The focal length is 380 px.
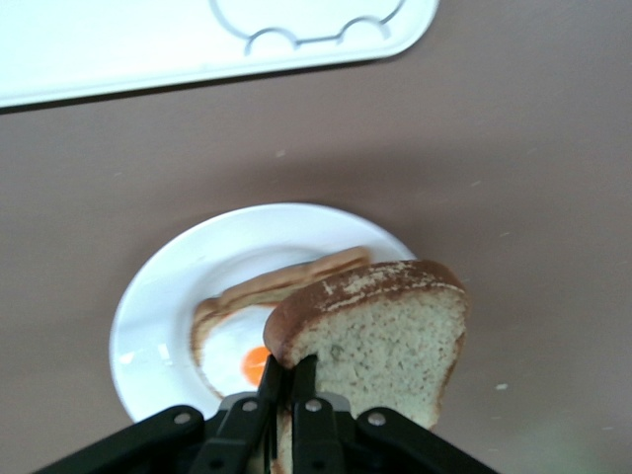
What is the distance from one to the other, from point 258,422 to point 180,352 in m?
0.183

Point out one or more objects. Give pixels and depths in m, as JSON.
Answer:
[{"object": "plate", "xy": [159, 316], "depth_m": 0.251}, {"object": "glossy fried egg", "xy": [248, 356], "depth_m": 0.281}]

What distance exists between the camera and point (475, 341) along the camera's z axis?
326mm

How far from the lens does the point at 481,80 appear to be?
0.831 ft

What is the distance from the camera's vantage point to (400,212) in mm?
278

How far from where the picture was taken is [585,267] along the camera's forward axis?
1.037 feet

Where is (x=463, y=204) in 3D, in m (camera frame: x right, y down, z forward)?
(0.107, -0.025, 0.282)

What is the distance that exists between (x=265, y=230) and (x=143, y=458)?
0.521ft

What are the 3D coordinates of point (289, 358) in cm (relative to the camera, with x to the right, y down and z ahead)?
(-1.1, 4.7, 14.9)

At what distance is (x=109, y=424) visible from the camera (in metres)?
0.303

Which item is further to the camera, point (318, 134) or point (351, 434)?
point (318, 134)

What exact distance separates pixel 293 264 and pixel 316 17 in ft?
0.505

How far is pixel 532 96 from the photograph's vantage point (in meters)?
0.262

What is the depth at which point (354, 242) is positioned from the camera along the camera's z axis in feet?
0.821

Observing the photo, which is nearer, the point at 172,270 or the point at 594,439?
the point at 172,270

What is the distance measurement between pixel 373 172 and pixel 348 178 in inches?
0.73

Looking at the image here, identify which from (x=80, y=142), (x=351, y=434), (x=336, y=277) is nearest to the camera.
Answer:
(x=351, y=434)

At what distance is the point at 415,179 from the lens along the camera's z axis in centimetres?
27.0
